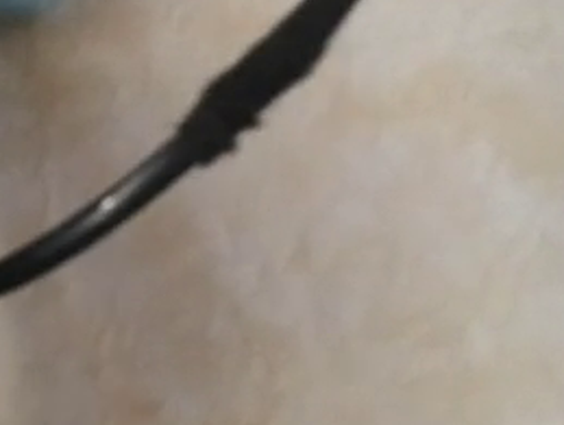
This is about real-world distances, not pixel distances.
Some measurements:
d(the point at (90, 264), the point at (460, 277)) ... 0.149 m
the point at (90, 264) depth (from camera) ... 0.444 m
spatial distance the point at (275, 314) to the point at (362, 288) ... 0.037 m
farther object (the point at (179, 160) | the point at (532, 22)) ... the point at (532, 22)
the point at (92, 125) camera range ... 0.475 m
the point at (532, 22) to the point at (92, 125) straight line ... 0.206 m
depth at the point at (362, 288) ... 0.445 m
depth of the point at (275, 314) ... 0.438 m
